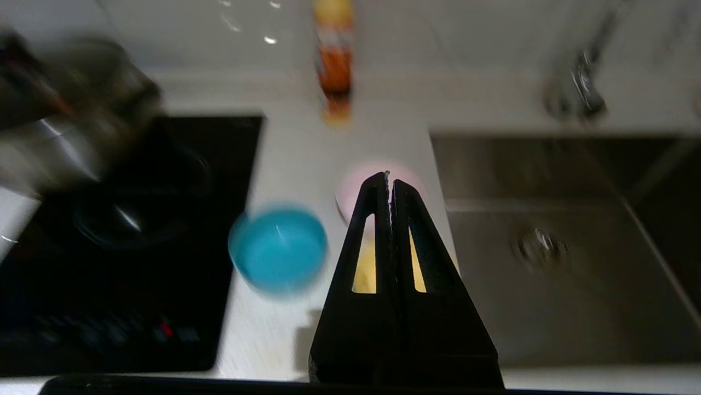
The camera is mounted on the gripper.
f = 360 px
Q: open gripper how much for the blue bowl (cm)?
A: 11.7 centimetres
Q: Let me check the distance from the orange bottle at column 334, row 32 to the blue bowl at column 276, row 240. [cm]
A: 29.9 centimetres
